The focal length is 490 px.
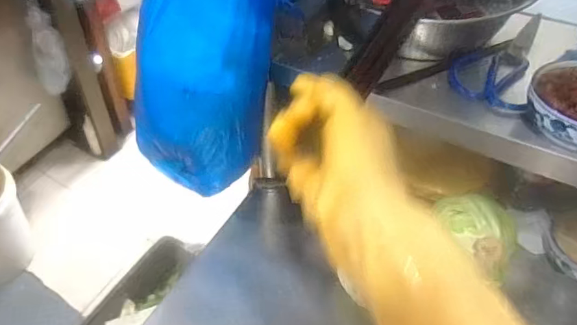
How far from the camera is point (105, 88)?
1793 millimetres

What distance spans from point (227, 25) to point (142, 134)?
0.877ft

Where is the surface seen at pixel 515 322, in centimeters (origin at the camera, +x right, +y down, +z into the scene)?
(13.5, 9.6, 34.0)

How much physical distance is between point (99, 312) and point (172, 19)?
0.78m

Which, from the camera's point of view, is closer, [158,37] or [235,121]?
[158,37]

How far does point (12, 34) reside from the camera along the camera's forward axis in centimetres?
154.1

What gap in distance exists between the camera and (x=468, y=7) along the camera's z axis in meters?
0.69

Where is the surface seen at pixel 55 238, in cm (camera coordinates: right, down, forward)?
(-91.6, 30.0, 182.7)

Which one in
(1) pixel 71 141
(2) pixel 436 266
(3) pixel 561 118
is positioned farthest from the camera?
(1) pixel 71 141

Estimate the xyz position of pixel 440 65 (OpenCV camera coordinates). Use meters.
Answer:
(0.208, -0.139, 0.714)

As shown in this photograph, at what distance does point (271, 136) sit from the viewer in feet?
1.41

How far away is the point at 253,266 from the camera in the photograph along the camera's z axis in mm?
817

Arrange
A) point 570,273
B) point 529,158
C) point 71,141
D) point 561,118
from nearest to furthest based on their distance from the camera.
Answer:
point 561,118 < point 529,158 < point 570,273 < point 71,141

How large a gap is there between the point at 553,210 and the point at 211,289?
0.56 metres

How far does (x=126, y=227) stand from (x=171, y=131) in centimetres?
134.6

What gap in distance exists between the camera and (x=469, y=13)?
69.0cm

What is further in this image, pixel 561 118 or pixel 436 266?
pixel 561 118

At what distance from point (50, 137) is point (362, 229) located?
5.805ft

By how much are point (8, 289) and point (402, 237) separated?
1651mm

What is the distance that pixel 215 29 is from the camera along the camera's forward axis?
0.60 m

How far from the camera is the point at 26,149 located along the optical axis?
1.66m

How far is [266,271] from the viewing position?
811mm

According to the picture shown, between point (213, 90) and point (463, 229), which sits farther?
point (463, 229)
